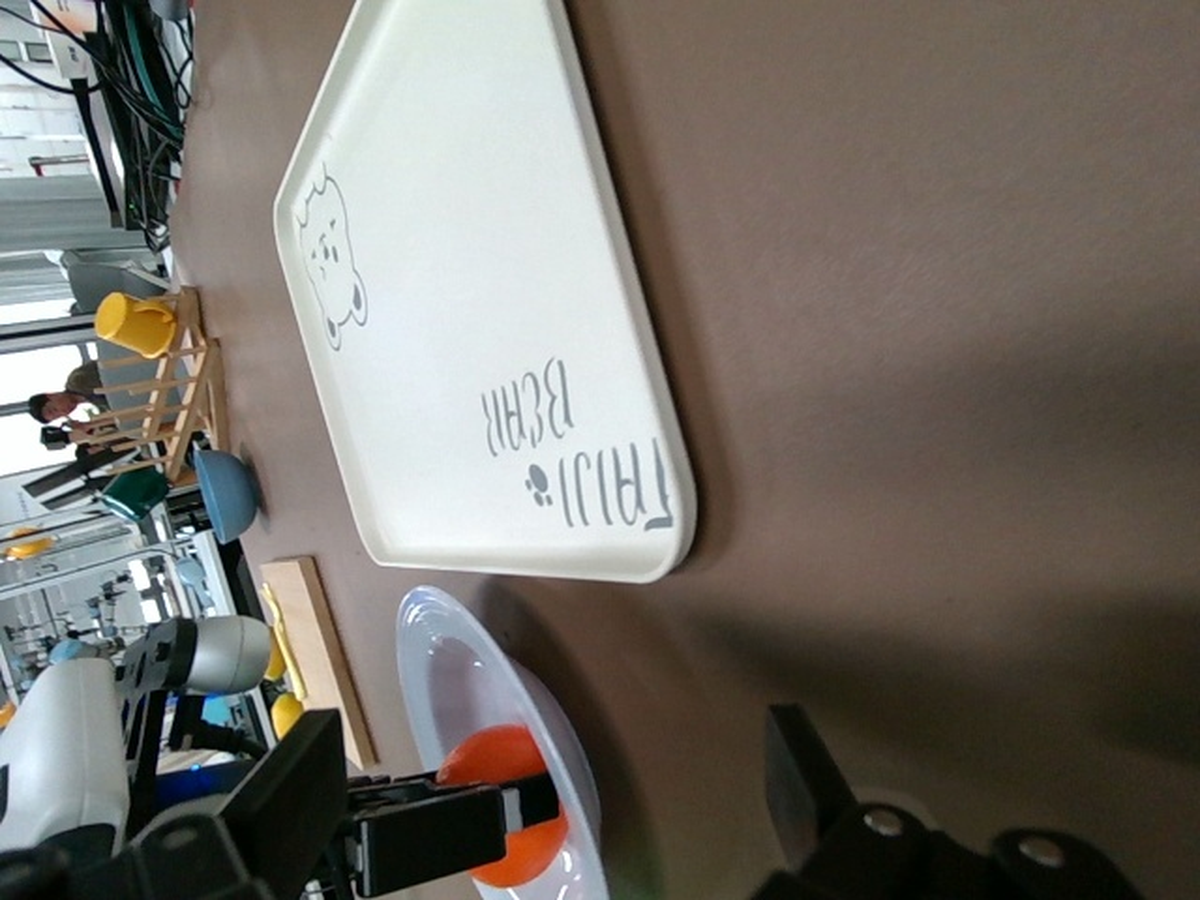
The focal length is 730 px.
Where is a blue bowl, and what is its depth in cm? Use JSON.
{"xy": [227, 482], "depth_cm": 97.6}
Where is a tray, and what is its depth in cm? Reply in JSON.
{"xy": [464, 289], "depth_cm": 32.4}
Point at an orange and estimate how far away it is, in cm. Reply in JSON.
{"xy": [501, 750], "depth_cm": 35.3}
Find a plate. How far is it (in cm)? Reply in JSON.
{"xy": [460, 683], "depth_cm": 42.0}
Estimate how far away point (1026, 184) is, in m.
0.14
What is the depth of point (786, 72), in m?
0.17
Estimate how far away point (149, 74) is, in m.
0.79
